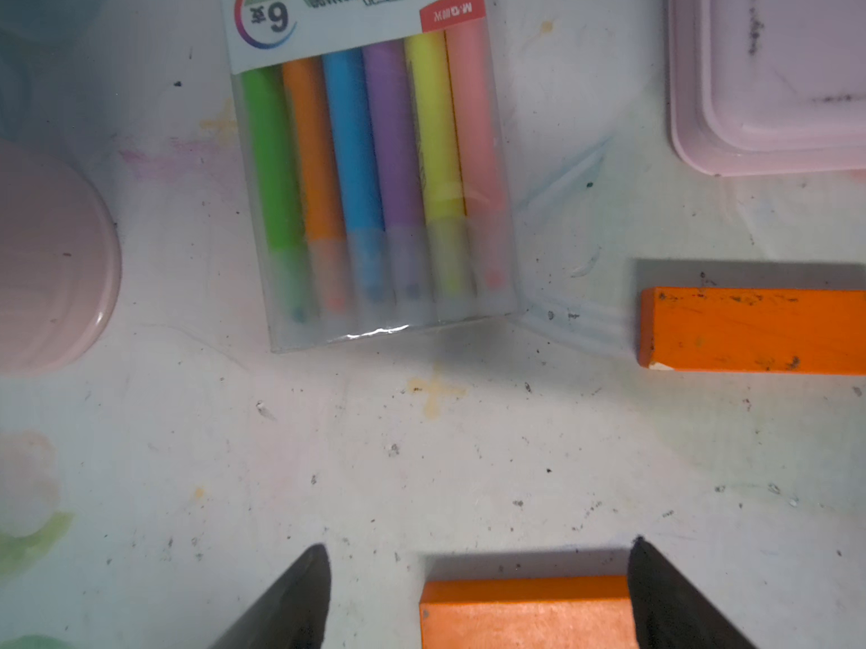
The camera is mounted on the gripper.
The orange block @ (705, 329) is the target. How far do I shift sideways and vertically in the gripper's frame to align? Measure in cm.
8.3 to the right, 2.7 up

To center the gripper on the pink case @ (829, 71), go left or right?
right

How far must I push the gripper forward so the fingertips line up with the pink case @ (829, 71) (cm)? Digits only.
7.3

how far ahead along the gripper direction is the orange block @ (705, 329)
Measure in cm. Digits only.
6.2

